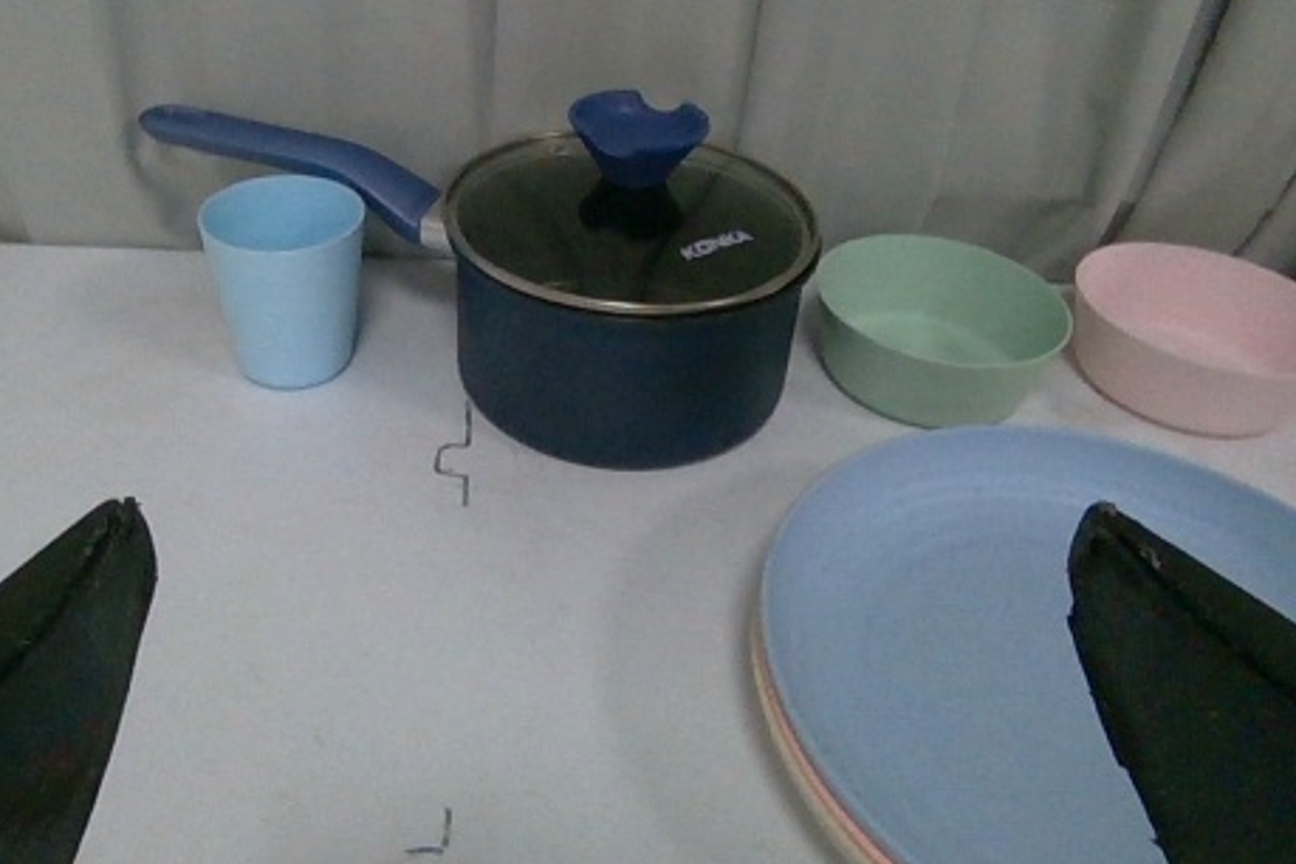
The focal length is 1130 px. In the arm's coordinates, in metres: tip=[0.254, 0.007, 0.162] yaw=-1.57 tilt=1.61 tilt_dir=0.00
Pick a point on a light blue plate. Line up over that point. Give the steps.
Light blue plate: pixel (916, 580)
Going straight down, the gripper lands: below the picture
Error right in the picture ≈ 0.166 m
Error up in the picture ≈ 0.245 m
Picture right, in the arm's axes = (cos(yaw), sin(yaw)) = (cos(-1.57), sin(-1.57)) = (0.001, -1.000)
Picture up, in the arm's axes = (-sin(yaw), cos(yaw)) = (1.000, 0.001)
Move = error right × picture right + error up × picture up = 0.166 × (0.001, -1.000) + 0.245 × (1.000, 0.001) = (0.245, -0.166) m
New position = tip + move = (0.254, 0.007) + (0.245, -0.166) = (0.499, -0.159) m
Length of the move = √(0.245² + (-0.166)²) = 0.296 m
Lined up before the move (within 0.02 m)? 0.296 ≥ 0.02, so no
